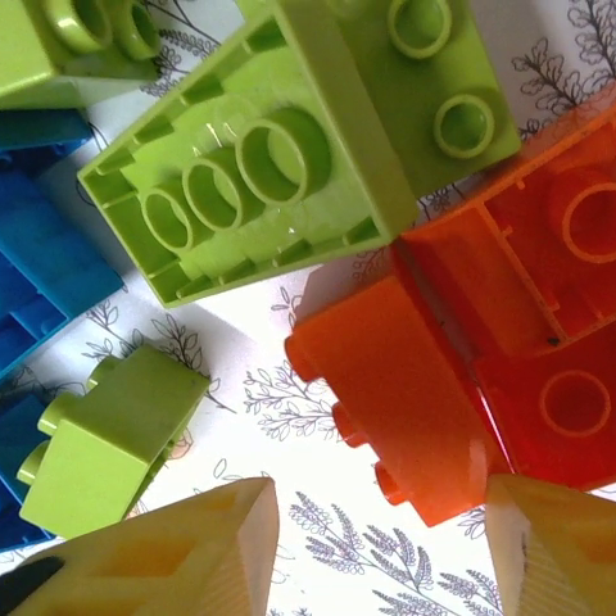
**Question:** Is my end effector aligned on the blue brick seen at (35, 275) inside 50 millimetres?
**Answer:** No

**Question:** Forward distance along the gripper's axis, fingertips to the blue brick seen at (35, 275)? Don't use digits.
**Answer:** Seventeen millimetres

